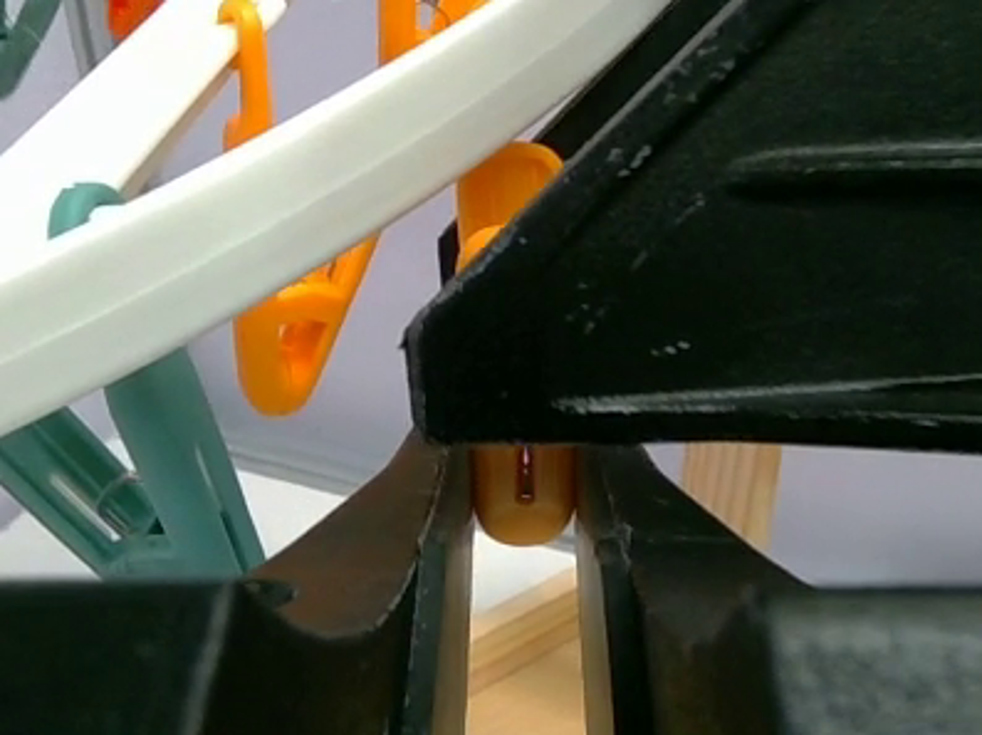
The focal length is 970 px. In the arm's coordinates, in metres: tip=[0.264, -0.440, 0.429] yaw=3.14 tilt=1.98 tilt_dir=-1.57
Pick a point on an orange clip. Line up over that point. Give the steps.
Orange clip: pixel (520, 491)
Spot straight below the gripper: (535, 421)
Gap right in the picture ≈ -0.002 m
Gap up in the picture ≈ -0.027 m
Picture right, in the arm's axes = (cos(yaw), sin(yaw)) = (cos(3.14), sin(3.14)) = (-1.000, 0.002)
Picture up, in the arm's axes = (-sin(yaw), cos(yaw)) = (-0.002, -1.000)
Move = gap right · picture right + gap up · picture up = -0.002 · (-1.000, 0.002) + (-0.027) · (-0.002, -1.000) = (0.002, 0.027) m
New position = tip + move = (0.264, -0.440) + (0.002, 0.027) = (0.266, -0.413) m
Distance to move = √(0.002² + 0.027²) = 0.027 m
Lined up before moving (within 0.02 m)? 0.027 ≥ 0.02, so no
